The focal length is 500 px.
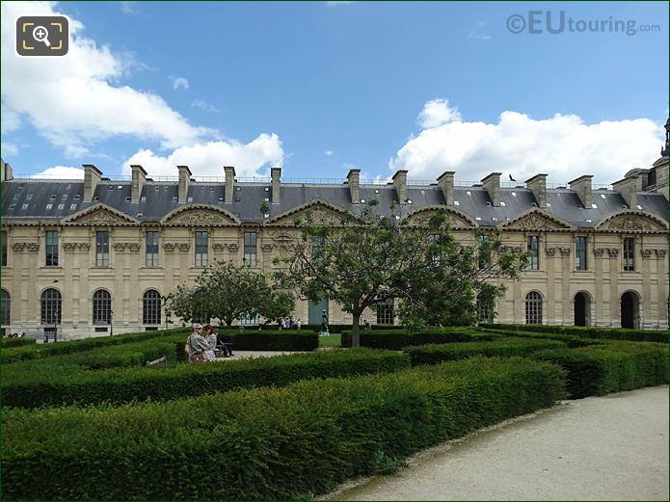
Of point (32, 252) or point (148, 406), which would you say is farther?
point (32, 252)

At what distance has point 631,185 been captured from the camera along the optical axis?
141 feet

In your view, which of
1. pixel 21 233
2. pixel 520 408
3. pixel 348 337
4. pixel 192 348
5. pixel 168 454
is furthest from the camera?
pixel 21 233

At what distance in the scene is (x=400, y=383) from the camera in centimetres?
755

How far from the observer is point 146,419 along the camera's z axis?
5363mm

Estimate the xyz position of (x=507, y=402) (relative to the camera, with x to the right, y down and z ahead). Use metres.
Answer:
(3.03, 2.65, 8.73)

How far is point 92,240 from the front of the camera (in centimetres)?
3812

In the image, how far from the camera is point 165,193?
4034 centimetres

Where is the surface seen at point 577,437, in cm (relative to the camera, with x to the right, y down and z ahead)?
(353, 271, 722)

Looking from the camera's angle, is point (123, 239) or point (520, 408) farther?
point (123, 239)

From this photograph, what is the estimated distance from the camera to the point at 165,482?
458cm

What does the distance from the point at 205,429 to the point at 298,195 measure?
121ft

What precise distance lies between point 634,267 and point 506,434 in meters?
41.7

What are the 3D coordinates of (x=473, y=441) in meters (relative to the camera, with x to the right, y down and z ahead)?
(2.07, 2.85, 7.44)

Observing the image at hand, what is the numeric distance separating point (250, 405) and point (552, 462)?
12.3ft

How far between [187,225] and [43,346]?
2216 cm

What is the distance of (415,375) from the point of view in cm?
843

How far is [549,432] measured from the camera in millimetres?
7684

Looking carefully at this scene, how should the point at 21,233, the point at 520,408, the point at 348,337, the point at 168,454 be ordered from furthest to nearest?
1. the point at 21,233
2. the point at 348,337
3. the point at 520,408
4. the point at 168,454

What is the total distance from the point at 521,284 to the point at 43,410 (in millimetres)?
39747

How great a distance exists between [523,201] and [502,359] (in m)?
35.6

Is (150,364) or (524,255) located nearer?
(150,364)

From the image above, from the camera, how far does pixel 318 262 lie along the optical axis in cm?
2208
